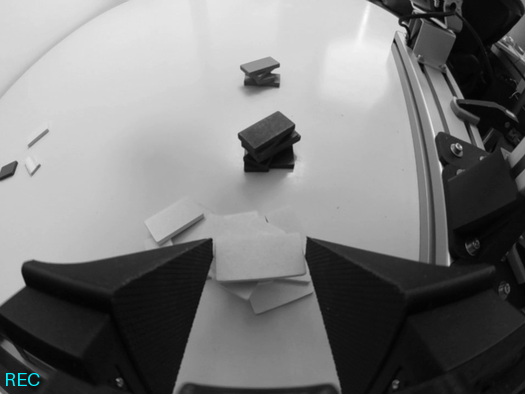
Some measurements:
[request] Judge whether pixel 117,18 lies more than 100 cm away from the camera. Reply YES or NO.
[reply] NO
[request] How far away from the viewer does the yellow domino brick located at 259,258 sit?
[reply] around 12.9 cm
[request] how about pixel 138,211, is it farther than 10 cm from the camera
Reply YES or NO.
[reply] YES
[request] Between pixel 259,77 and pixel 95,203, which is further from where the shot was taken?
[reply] pixel 259,77
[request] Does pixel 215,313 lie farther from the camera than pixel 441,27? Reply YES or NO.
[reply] NO
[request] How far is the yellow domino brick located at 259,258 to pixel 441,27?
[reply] around 37.7 cm
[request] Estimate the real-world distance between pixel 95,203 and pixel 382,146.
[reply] around 28.2 cm
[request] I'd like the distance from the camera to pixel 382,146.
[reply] around 22.7 cm
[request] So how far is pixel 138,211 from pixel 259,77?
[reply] around 18.9 cm
